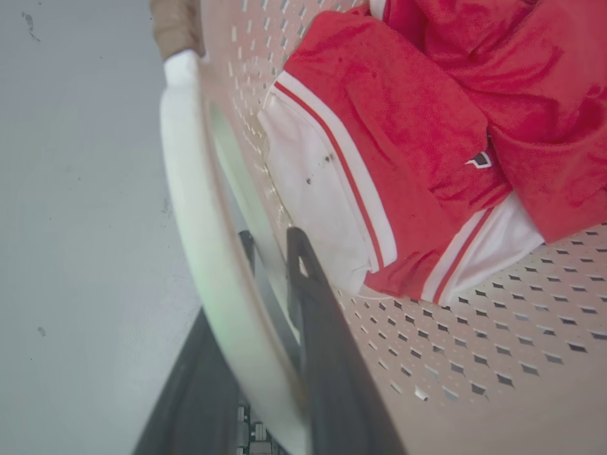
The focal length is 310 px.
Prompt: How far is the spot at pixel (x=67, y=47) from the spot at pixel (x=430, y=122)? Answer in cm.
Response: Somewhere around 27.8 centimeters.

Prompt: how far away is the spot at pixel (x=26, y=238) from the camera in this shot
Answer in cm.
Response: It's about 22.9 centimeters away.

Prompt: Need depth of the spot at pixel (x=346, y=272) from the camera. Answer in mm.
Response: I'd say 223 millimeters.

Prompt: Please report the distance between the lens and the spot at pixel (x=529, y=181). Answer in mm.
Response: Roughly 192 millimeters from the viewpoint.

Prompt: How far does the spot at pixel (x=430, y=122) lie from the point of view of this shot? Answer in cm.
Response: 19.0 centimeters.

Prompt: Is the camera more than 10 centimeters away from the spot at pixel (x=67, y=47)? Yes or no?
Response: Yes

